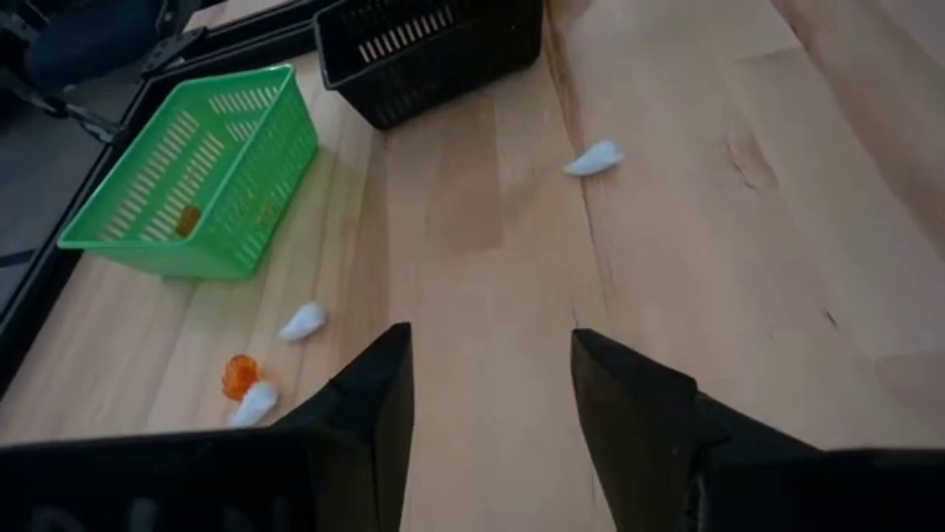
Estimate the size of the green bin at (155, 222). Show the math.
Actual size ≈ 15.6 cm
Edges: (145, 269), (294, 75)
Apparent size = √((294 − 145)² + (269 − 75)²) = 245 px
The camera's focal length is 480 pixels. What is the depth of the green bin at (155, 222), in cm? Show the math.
Distance = focal length × actual size ÷ apparent size = 480 × 15.6 ÷ 245 = 30.6 cm
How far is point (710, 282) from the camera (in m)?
0.214
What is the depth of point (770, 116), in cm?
25.3
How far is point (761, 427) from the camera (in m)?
0.067
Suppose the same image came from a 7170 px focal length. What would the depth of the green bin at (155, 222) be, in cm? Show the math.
Distance = focal length × actual size ÷ apparent size = 7170 × 15.6 ÷ 245 = 456.5 cm
